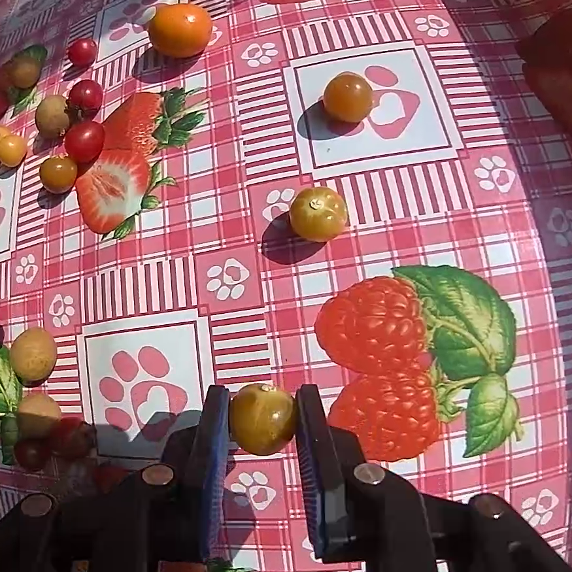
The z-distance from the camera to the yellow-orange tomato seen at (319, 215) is 15.3 centimetres.
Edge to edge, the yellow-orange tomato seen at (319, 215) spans 2.3 centimetres.
